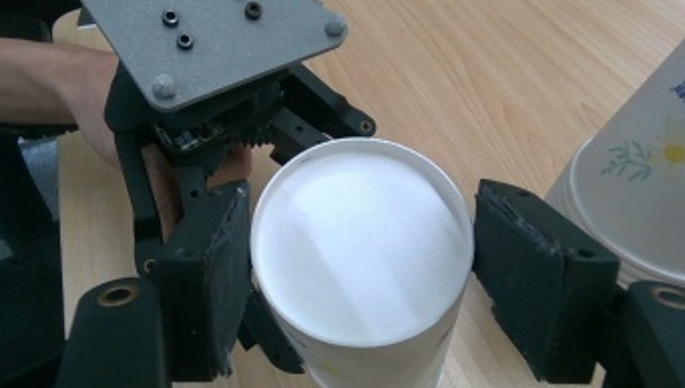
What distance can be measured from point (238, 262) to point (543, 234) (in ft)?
0.189

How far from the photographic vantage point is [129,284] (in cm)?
6.8

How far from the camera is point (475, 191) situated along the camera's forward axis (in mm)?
297

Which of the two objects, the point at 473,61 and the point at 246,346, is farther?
the point at 473,61

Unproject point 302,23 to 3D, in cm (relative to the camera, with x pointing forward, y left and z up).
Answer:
(13.8, 1.3, 5.4)

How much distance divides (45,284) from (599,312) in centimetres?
38.6

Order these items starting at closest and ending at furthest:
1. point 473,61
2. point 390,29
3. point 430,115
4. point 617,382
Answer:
point 617,382 → point 430,115 → point 473,61 → point 390,29

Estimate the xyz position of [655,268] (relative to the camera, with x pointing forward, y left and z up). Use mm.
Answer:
(157, -110, -26)

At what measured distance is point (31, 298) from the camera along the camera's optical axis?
1.046 ft

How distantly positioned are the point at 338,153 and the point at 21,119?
0.218m

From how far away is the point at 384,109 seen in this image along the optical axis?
1.125 ft

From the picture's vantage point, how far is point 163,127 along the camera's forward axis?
156mm

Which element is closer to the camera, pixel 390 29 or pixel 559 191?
pixel 559 191

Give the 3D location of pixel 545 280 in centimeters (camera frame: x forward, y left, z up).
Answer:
(7.7, -3.5, -1.5)

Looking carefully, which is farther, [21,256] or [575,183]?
[21,256]

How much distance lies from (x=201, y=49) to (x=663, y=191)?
0.150 m

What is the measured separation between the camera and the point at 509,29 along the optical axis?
0.394 m

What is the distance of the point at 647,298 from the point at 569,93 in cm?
32.4

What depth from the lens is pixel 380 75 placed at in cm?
36.5

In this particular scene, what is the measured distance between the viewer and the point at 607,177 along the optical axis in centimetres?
15.9

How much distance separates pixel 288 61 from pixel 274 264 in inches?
2.86

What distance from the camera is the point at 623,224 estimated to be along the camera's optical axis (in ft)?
0.515

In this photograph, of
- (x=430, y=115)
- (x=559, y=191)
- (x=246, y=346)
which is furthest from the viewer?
(x=430, y=115)
